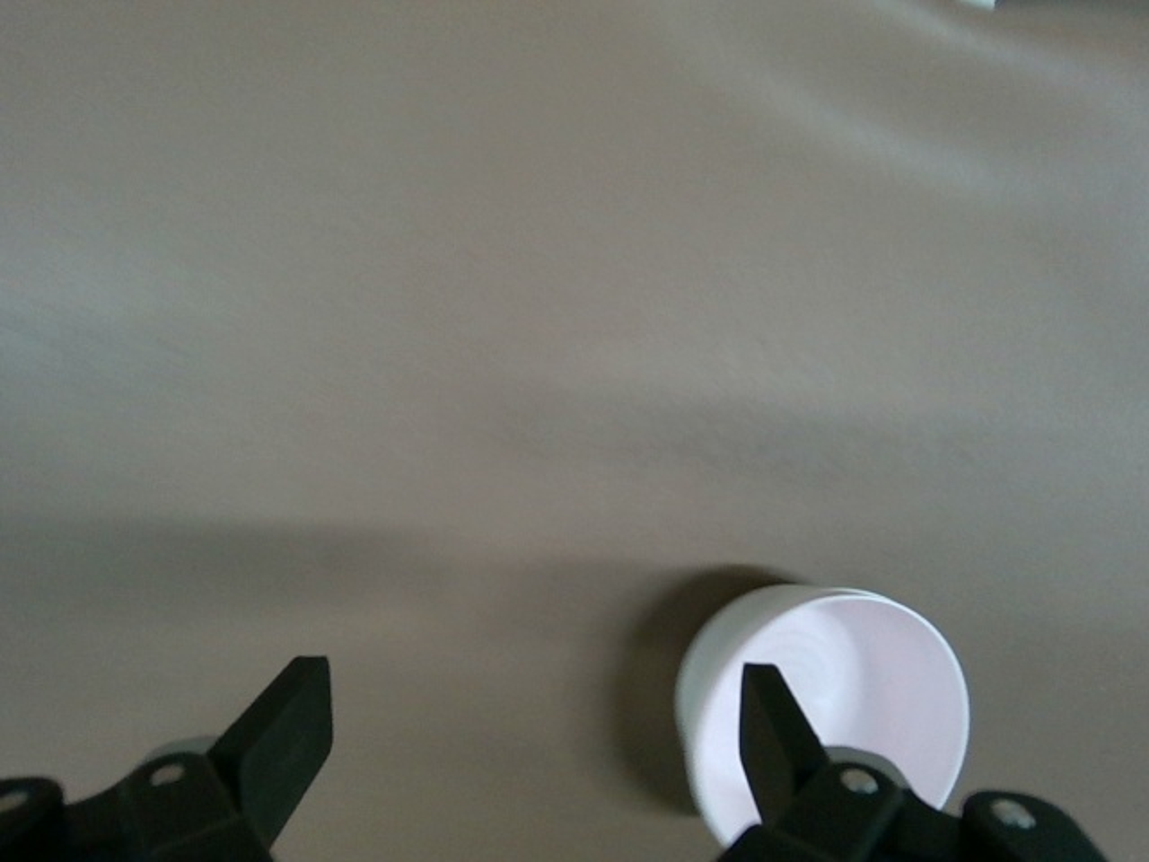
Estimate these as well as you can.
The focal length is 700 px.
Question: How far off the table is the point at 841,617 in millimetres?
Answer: About 23 millimetres.

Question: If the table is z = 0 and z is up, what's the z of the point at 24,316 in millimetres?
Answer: About 0 millimetres.

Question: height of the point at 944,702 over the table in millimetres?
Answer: About 41 millimetres.

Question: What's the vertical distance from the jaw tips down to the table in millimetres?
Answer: About 119 millimetres.

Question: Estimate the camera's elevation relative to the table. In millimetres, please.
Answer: About 278 millimetres.

